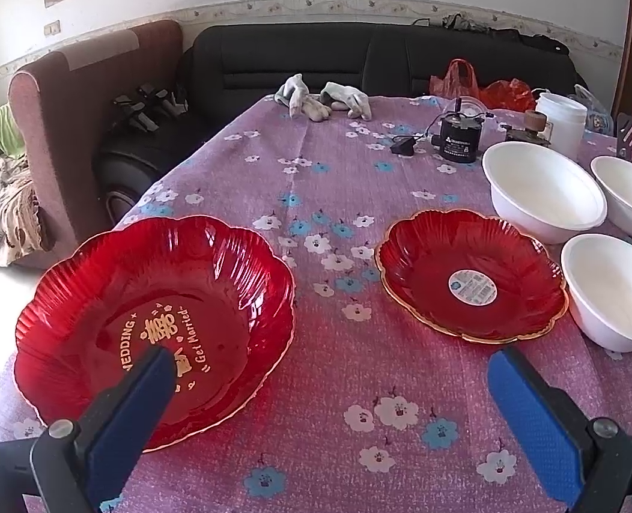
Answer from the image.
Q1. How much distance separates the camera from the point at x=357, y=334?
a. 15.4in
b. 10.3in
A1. b.

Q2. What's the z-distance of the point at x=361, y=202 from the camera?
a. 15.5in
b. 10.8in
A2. a.

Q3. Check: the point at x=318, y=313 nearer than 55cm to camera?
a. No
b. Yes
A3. b.

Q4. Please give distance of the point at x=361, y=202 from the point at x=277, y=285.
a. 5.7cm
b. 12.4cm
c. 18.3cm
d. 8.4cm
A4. c.

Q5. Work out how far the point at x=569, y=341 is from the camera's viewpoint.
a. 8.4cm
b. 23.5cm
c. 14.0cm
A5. b.

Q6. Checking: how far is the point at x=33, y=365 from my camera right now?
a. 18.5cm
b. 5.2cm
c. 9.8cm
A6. a.

